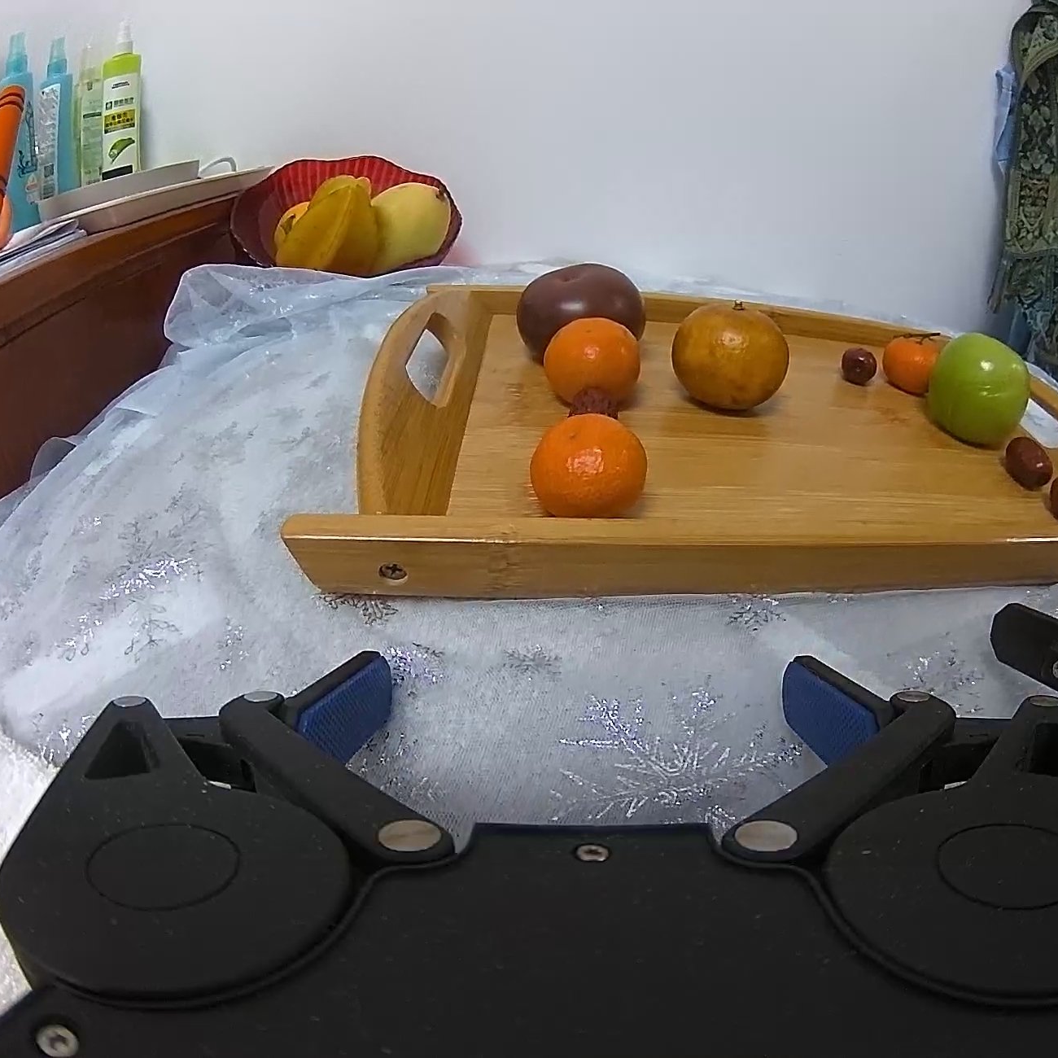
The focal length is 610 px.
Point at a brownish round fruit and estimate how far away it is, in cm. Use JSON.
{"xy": [578, 291], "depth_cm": 28.5}
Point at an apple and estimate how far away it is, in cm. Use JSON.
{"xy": [981, 376], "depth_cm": 26.0}
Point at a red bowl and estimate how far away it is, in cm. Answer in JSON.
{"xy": [257, 211], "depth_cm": 46.2}
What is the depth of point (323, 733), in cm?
10.2
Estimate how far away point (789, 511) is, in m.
0.217
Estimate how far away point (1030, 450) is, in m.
0.247
